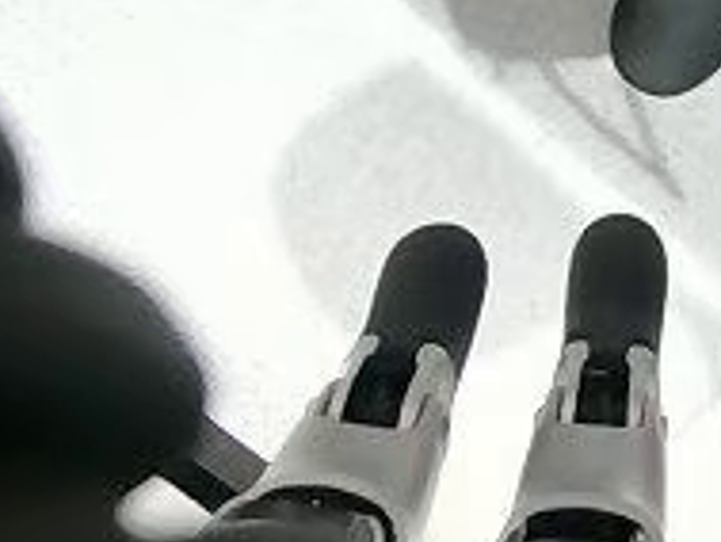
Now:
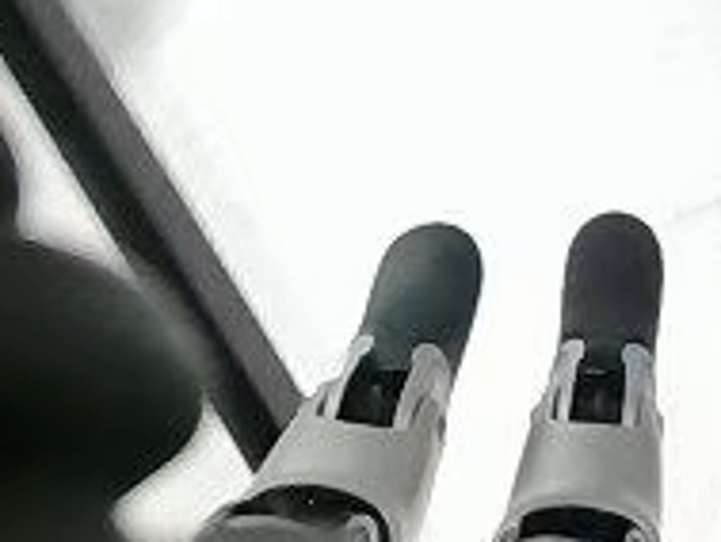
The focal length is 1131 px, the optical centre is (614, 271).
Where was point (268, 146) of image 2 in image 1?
hidden
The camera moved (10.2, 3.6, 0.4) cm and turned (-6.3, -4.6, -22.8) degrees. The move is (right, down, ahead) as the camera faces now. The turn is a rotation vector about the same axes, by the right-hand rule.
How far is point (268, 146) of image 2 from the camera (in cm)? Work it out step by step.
Same point in image 1: hidden, so can't triangulate
Estimated depth ≈ 63.2 cm
